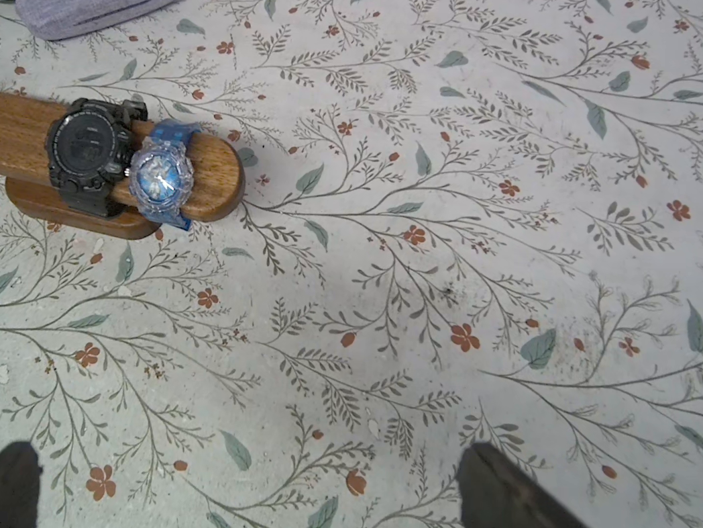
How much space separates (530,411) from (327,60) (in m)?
0.311

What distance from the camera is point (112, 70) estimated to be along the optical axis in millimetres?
374

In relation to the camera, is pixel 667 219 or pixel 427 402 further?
pixel 667 219

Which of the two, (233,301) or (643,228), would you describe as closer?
(233,301)

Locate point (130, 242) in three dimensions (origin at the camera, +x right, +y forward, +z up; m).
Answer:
(-0.170, 0.318, 0.015)

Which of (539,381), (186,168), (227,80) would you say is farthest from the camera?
(227,80)

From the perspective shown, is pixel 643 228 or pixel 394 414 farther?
pixel 643 228

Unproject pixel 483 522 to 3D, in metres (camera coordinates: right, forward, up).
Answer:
(0.024, 0.101, -0.046)

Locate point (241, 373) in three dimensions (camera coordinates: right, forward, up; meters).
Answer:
(-0.076, 0.302, -0.068)

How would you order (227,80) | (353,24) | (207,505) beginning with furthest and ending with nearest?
(353,24)
(227,80)
(207,505)

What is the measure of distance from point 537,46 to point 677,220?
187 millimetres

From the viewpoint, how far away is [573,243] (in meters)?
0.388

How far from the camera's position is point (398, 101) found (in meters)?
0.414

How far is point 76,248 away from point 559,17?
50.4cm

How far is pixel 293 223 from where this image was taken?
349 millimetres

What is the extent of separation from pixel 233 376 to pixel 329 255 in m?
0.108

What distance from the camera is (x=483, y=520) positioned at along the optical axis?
0.101 meters

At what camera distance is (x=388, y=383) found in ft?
1.049

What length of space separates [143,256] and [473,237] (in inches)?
9.94

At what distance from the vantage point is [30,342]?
279 mm

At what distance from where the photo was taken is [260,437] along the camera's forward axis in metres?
0.291

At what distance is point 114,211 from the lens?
0.268m

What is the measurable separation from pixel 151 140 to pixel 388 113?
231 mm
